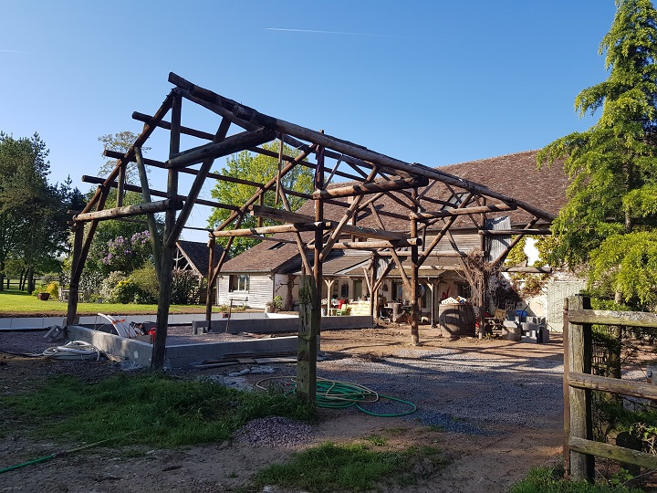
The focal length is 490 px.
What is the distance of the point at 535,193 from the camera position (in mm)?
20547

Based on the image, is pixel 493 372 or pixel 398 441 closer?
pixel 398 441

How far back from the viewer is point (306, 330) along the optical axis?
247 inches

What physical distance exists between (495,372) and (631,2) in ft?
24.6

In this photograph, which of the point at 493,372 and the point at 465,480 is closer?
the point at 465,480

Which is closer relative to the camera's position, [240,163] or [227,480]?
[227,480]

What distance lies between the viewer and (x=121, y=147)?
44094 millimetres

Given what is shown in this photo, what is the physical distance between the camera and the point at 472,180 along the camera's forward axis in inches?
947

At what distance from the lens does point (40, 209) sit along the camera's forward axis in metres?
40.3

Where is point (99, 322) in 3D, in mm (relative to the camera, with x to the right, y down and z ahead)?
(-7697, 2555, 16406)

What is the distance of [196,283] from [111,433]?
28554 mm

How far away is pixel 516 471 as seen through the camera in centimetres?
425

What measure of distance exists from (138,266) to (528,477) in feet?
111

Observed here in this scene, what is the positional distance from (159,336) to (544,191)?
17.2 metres

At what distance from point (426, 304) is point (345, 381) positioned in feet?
50.2

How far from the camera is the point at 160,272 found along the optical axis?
29.6 feet

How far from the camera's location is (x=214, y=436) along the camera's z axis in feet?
16.9

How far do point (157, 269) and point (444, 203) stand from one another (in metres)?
9.79

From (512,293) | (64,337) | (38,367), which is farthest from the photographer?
(512,293)

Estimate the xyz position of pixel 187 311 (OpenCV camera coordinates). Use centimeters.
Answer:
(-702, 325, 2434)

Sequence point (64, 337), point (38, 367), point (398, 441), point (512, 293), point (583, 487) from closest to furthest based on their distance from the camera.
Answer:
point (583, 487)
point (398, 441)
point (38, 367)
point (64, 337)
point (512, 293)

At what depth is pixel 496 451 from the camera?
4.82m

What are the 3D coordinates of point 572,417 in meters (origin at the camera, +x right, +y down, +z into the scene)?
(1.97, 1.38, 3.94)
